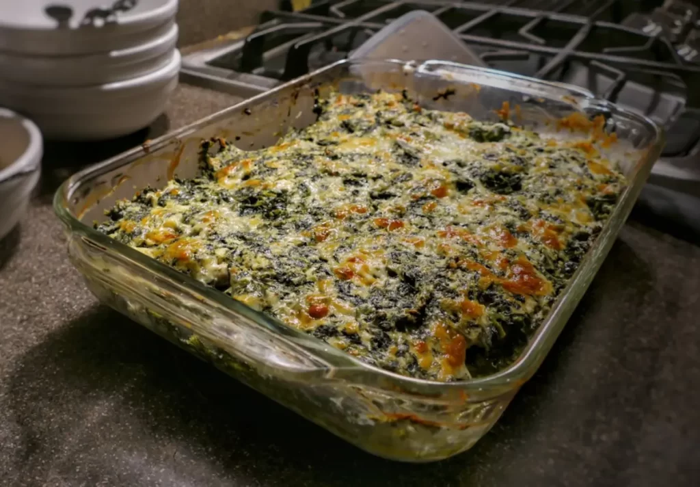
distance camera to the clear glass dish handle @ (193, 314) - 40.8cm
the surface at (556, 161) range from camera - 57.7cm
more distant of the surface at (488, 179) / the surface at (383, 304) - The surface at (488, 179)
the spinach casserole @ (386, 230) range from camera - 49.3cm
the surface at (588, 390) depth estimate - 46.1cm
